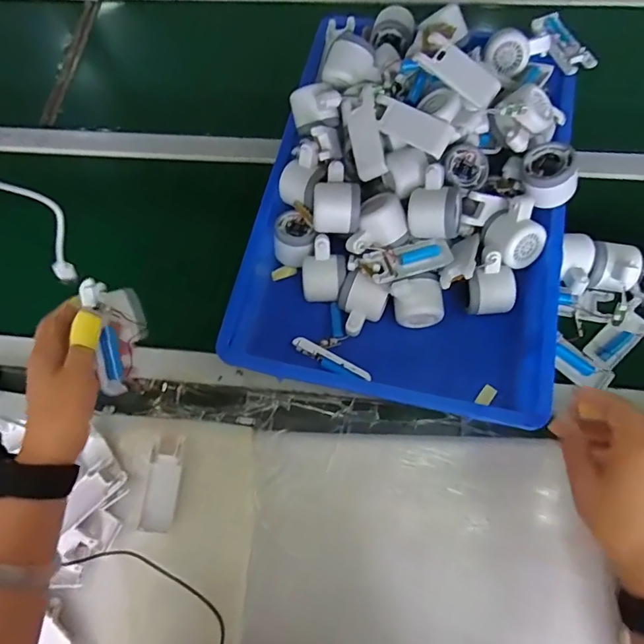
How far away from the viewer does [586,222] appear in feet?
2.21

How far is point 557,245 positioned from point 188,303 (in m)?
0.57

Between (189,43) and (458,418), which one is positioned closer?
(458,418)

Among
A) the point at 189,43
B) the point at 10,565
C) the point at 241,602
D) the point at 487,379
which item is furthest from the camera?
the point at 189,43

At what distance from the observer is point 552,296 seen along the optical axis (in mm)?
523

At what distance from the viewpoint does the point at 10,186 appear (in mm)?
290

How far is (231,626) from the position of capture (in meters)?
0.48

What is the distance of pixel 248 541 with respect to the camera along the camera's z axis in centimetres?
51.4

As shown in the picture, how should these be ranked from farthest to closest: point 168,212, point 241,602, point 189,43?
point 189,43 → point 168,212 → point 241,602

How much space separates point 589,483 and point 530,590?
0.22m

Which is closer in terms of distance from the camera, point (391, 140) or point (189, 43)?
point (391, 140)

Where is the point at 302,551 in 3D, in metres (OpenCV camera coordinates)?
(-0.022, 0.262, 0.527)

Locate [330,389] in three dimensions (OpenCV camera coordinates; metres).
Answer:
(0.010, 0.084, 0.573)

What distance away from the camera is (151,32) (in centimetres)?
83.7

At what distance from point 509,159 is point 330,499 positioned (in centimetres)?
46.6

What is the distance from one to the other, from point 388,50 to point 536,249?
1.087 feet

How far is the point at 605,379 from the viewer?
0.55 metres

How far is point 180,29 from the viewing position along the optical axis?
0.84 m

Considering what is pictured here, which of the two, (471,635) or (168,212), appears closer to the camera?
(471,635)

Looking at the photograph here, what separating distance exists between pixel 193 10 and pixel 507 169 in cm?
64.7

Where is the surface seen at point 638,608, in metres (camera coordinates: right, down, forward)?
(0.220, 0.199, 0.322)

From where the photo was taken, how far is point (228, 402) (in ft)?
1.89

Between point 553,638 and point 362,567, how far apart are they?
8.04 inches
